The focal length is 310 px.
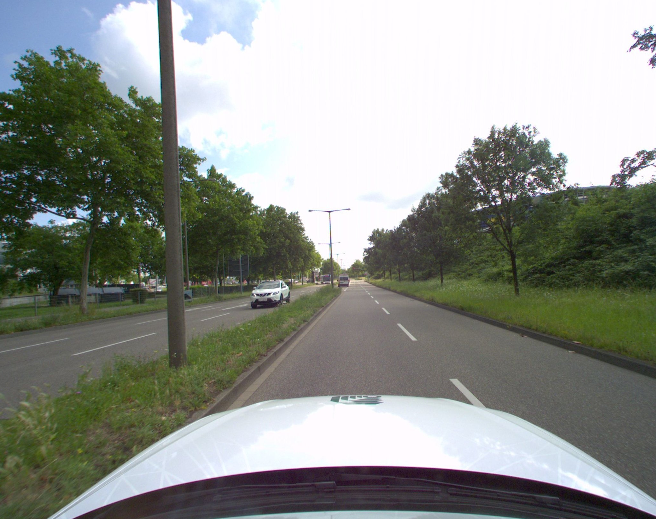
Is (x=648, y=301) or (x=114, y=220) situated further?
(x=114, y=220)

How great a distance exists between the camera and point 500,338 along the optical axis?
7342 mm

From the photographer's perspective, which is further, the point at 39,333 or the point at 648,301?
the point at 39,333

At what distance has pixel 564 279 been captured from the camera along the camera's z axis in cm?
1536

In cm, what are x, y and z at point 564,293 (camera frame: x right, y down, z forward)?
(1050, 149, 1288)

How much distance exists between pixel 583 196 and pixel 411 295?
1550 cm

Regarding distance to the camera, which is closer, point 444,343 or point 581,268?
point 444,343

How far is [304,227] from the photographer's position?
58184mm

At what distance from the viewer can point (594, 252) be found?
1646cm

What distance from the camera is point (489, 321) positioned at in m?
9.94

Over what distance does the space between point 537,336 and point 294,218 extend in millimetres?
52098

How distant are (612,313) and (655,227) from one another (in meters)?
11.6

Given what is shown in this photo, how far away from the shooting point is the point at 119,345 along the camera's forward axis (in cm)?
856

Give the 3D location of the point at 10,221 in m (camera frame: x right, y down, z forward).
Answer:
(-16.77, -1.92, 18.04)

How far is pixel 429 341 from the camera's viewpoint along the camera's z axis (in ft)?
23.8

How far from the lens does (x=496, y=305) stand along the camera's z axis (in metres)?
11.1

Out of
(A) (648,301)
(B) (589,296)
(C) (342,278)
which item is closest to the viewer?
(A) (648,301)

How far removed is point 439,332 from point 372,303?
36.3ft

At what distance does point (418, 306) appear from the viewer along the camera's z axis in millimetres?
16512

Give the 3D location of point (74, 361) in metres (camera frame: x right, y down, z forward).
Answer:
(-5.32, 2.15, 6.91)

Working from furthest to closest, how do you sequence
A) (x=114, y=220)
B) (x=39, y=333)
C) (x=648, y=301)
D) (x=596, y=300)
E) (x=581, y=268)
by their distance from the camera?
1. (x=114, y=220)
2. (x=581, y=268)
3. (x=39, y=333)
4. (x=596, y=300)
5. (x=648, y=301)

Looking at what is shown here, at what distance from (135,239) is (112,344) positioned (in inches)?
627

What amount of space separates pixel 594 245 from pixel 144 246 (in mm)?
28490
